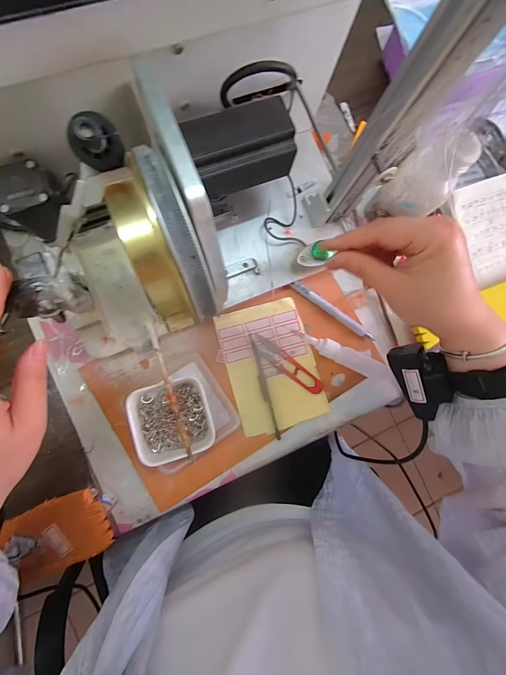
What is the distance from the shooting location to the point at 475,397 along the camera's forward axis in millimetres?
254

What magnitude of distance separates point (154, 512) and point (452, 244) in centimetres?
38.6

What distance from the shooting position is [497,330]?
0.234 m

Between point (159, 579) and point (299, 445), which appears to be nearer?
point (159, 579)

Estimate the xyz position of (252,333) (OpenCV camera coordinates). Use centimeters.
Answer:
(-0.1, -0.4, 36.7)

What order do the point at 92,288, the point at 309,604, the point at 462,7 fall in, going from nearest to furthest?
the point at 462,7
the point at 309,604
the point at 92,288

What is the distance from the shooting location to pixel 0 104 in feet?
0.722

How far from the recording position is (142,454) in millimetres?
312

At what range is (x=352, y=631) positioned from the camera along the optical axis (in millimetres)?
188

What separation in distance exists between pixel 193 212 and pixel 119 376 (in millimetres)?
247

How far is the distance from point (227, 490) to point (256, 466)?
249 millimetres

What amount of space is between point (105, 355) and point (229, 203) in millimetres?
231

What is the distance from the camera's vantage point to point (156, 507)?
0.339 metres

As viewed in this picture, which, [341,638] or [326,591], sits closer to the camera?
[341,638]

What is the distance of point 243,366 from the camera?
0.363m

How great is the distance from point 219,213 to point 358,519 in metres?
0.401

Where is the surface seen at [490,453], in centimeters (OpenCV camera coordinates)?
(19.8, 9.7, 24.9)

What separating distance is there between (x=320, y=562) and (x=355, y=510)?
5.91 inches

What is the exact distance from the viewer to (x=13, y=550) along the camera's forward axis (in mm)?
310

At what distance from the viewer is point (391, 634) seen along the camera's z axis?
7.27 inches

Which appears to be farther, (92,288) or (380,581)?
(92,288)

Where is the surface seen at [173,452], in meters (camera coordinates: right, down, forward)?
(-0.086, 0.124, 0.323)

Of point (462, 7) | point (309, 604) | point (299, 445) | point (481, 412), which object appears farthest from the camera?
point (299, 445)
